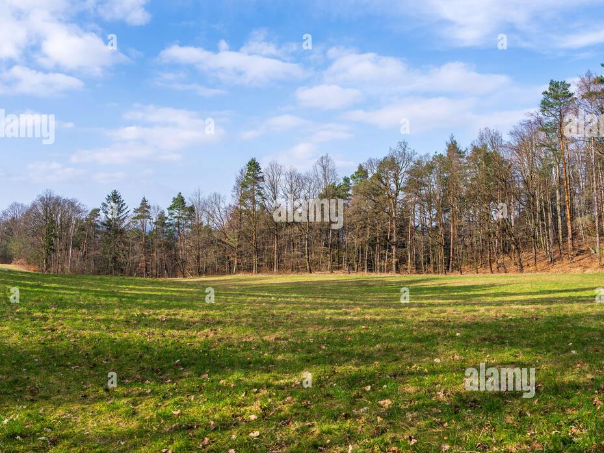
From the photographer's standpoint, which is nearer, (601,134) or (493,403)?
(493,403)

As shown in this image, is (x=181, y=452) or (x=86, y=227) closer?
(x=181, y=452)

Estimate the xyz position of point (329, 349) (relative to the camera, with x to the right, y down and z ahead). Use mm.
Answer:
(782, 3451, 10827)

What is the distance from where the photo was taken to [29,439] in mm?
6328

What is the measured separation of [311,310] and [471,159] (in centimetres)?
4083

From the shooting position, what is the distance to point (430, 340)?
11.2m

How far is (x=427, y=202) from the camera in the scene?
181ft

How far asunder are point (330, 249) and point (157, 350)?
54.2m

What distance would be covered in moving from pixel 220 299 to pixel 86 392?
495 inches

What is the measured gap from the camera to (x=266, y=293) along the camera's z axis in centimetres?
2551

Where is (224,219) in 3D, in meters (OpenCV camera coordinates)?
(-14.27, -1.20, 73.29)

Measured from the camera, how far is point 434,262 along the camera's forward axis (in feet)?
193

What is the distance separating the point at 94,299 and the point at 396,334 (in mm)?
12878

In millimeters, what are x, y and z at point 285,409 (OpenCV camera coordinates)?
(-304, 3454, 7306)

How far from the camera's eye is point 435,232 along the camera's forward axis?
5962 centimetres

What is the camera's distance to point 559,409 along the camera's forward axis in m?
6.66

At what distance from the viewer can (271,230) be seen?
2679 inches

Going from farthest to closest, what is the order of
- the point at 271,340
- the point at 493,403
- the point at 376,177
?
the point at 376,177, the point at 271,340, the point at 493,403

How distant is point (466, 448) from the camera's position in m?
5.63

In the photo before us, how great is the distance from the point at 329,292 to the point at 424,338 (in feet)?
47.6

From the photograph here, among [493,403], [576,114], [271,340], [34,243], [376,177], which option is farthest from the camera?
[34,243]

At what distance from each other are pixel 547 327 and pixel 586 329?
3.26 feet

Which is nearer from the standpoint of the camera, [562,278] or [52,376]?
[52,376]
